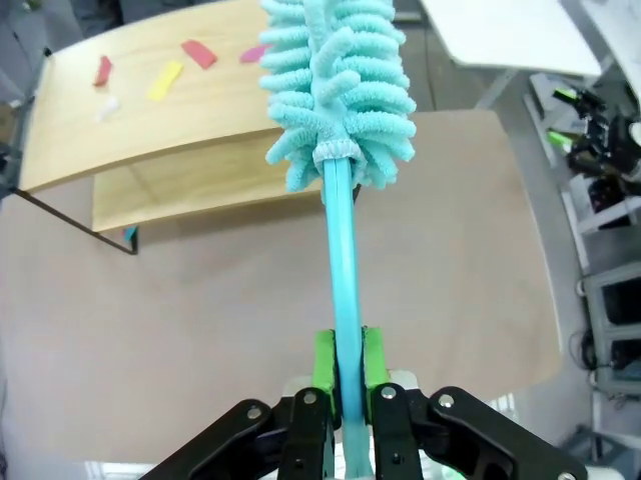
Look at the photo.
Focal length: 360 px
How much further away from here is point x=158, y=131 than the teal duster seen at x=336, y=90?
7.7 inches.
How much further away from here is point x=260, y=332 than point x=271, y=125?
11.3 inches.
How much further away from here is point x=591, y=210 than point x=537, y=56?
36.1 inches.
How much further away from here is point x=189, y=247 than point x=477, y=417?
21.3 inches.
